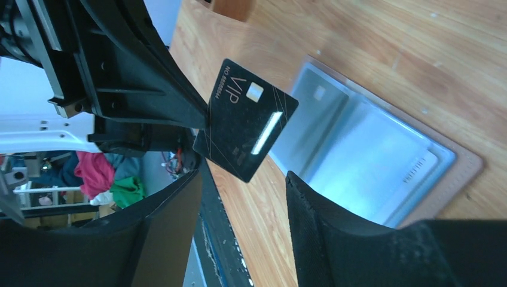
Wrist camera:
width of the black card? Round it.
2 in

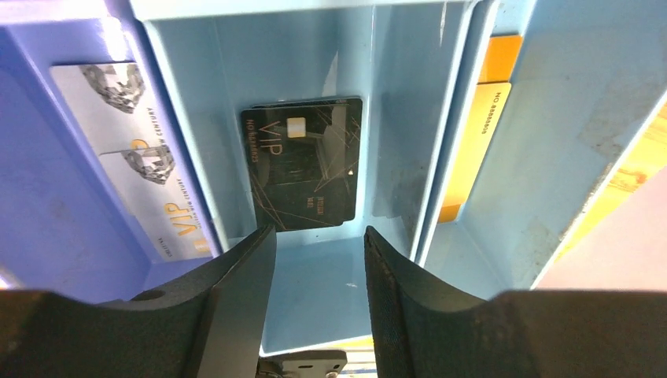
width of the dark card printed VIP located at (302, 134)? Round it.
2 in

